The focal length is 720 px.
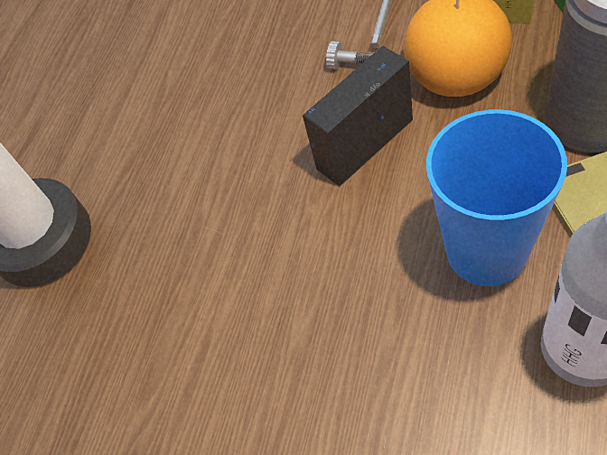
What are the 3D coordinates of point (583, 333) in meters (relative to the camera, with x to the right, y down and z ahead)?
(0.156, 0.059, 0.413)

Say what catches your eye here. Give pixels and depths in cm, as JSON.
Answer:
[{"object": "box", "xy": [359, 115], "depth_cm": 54.1}, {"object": "cup", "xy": [493, 182], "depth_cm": 51.0}, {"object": "bolt", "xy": [342, 56], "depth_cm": 63.5}]

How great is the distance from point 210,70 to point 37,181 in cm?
19.1

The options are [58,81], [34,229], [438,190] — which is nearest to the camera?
[438,190]

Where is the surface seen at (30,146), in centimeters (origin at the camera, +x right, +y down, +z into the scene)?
(-25.6, -7.6, 66.6)

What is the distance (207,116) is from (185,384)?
0.813 feet

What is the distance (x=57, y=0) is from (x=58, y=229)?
0.328m

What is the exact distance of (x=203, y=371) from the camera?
1.713 feet

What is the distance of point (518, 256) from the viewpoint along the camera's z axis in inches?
18.86

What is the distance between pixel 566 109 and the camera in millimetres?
531

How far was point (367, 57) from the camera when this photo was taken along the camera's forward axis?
0.629m

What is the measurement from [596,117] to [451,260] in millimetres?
143

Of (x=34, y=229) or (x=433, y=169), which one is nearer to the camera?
(x=433, y=169)

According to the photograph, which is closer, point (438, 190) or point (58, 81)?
point (438, 190)

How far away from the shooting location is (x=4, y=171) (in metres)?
0.508

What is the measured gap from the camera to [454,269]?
52.5 cm

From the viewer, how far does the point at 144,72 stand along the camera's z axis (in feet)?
2.262

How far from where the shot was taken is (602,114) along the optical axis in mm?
517
